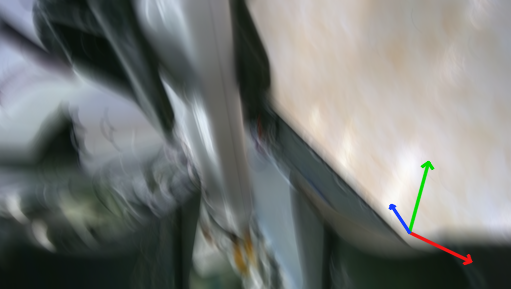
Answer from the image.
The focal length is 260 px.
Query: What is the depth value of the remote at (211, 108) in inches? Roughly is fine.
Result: 3 inches
